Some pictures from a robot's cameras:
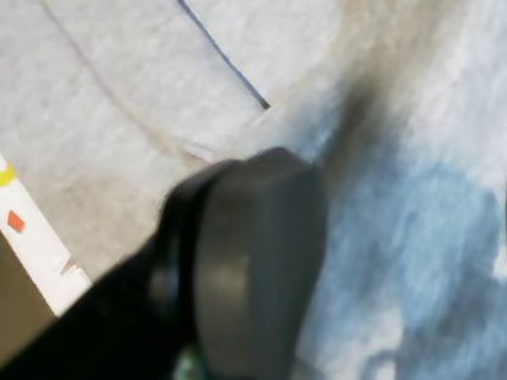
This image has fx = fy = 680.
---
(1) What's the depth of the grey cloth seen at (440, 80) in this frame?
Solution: About 201 mm.
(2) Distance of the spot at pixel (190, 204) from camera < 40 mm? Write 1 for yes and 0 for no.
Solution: 0
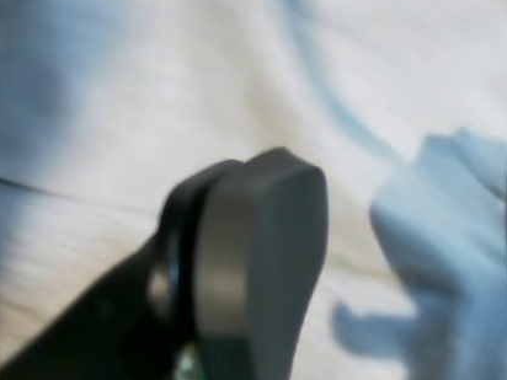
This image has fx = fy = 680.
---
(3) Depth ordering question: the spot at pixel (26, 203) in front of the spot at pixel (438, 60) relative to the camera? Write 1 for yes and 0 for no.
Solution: 0
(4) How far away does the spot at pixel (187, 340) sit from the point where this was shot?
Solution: I'd say 87 mm.
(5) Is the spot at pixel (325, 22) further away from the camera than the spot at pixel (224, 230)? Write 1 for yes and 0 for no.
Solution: 1
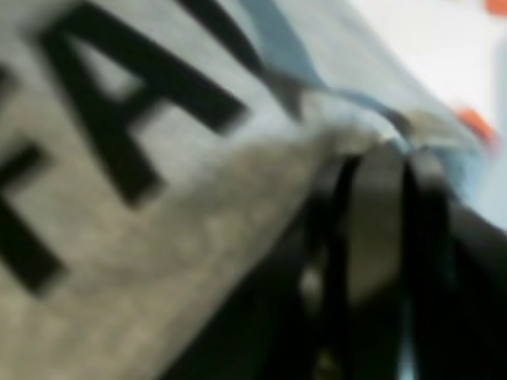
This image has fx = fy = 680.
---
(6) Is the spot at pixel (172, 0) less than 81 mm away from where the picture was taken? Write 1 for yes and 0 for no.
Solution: 0
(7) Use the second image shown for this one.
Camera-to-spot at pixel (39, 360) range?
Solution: The camera is 78 mm from the spot at pixel (39, 360).
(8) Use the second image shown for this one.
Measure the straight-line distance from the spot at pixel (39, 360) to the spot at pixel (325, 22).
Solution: My estimate is 172 mm.
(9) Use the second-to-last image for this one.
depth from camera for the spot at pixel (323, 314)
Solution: I'd estimate 219 mm.
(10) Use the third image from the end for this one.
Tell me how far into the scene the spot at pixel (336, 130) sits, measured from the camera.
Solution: That's 219 mm.
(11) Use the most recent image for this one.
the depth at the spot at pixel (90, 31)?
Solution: Around 134 mm.
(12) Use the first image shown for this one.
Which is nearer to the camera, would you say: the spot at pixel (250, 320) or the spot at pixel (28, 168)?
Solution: The spot at pixel (250, 320), by the look of it.
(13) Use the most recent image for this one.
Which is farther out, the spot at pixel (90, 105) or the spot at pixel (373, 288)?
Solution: The spot at pixel (90, 105) sits farther back.
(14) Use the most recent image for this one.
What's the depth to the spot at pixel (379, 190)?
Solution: Around 93 mm.
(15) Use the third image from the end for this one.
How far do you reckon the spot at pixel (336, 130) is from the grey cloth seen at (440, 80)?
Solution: Just about 38 mm.
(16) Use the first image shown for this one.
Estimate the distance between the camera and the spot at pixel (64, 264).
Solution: That's 254 mm.
